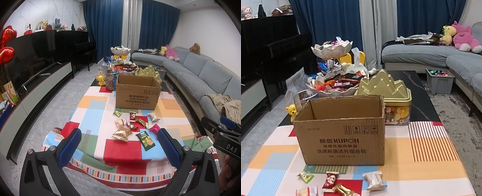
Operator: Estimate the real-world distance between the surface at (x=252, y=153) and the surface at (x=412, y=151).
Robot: 128.7 cm.
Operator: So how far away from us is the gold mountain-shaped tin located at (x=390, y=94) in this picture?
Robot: 63.5 cm.
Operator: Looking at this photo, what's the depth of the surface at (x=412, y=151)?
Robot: 53.0 cm.
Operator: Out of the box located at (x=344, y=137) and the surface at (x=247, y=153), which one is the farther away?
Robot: The surface at (x=247, y=153).
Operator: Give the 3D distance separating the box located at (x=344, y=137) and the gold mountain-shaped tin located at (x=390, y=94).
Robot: 25.6 cm.
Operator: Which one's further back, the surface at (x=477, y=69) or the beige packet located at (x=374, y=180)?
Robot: The surface at (x=477, y=69).
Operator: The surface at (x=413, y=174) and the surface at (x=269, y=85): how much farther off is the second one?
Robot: 155.1 cm.
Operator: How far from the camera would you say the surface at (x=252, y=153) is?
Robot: 126.2 cm.
